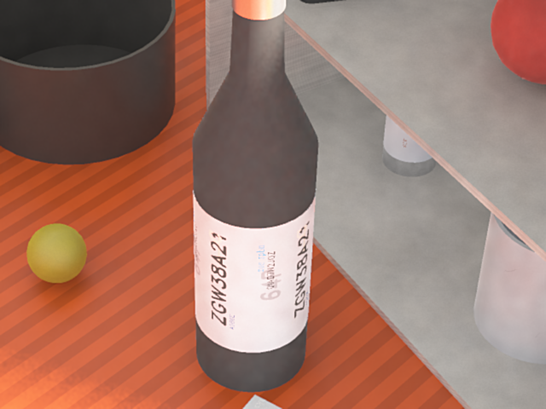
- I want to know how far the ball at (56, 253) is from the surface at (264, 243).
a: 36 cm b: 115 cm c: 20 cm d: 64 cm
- c
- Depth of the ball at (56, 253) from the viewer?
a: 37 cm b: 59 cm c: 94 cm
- c
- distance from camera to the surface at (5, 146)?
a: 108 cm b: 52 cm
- a
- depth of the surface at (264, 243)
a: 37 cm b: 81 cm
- b
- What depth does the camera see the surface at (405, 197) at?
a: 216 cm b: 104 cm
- b
